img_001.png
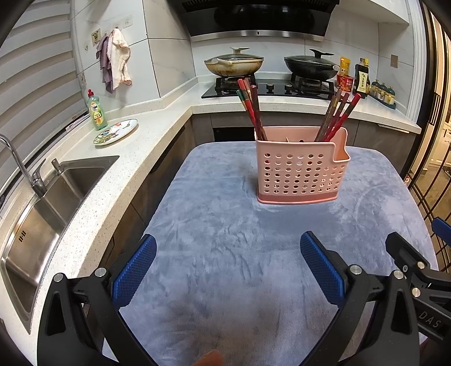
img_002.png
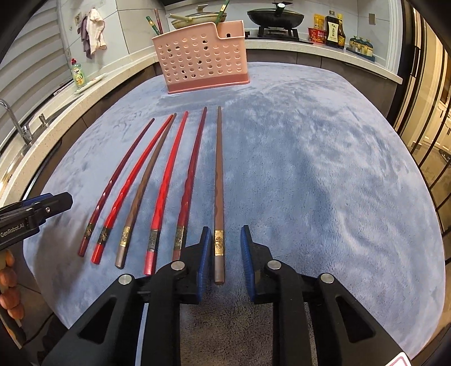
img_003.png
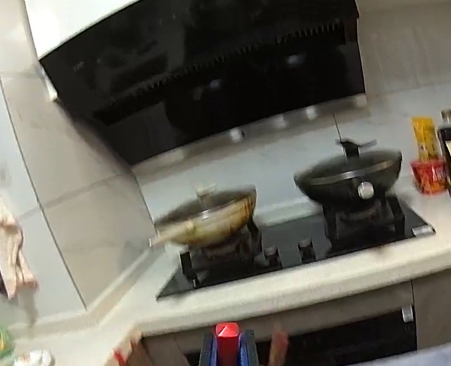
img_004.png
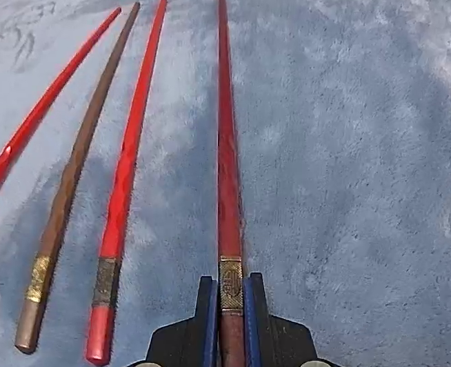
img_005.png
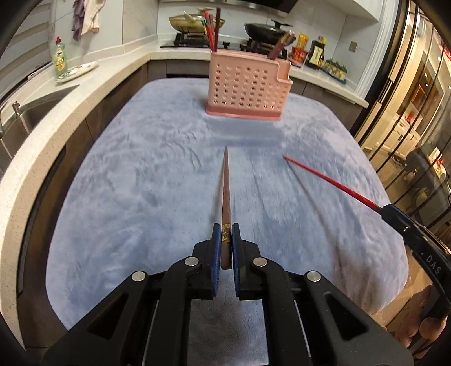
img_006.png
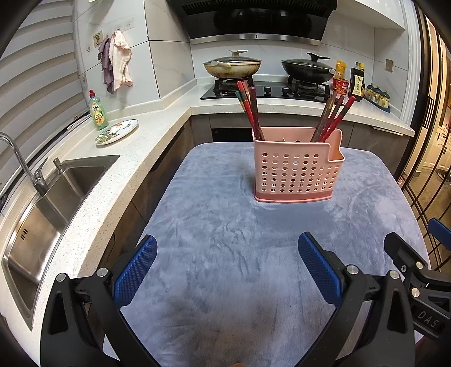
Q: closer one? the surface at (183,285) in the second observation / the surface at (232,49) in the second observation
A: surface at (183,285) in the second observation
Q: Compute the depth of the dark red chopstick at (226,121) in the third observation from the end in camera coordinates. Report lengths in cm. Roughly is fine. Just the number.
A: 19
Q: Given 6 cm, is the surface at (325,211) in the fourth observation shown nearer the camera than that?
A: no
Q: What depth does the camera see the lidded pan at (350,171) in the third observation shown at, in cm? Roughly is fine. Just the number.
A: 84
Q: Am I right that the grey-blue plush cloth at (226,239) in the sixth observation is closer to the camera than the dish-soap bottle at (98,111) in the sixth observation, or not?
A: yes
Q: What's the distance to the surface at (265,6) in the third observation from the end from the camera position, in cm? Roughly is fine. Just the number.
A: 24
